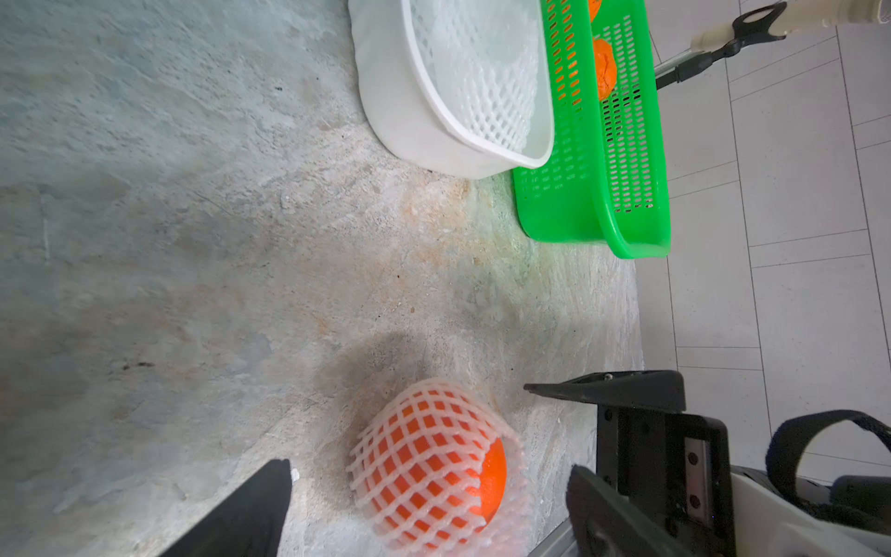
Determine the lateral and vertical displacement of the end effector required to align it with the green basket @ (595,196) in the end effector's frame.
right: 0.128 meters, up: 0.041 meters
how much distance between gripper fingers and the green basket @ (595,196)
roughly 0.231 meters
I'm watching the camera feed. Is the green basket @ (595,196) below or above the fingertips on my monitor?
above
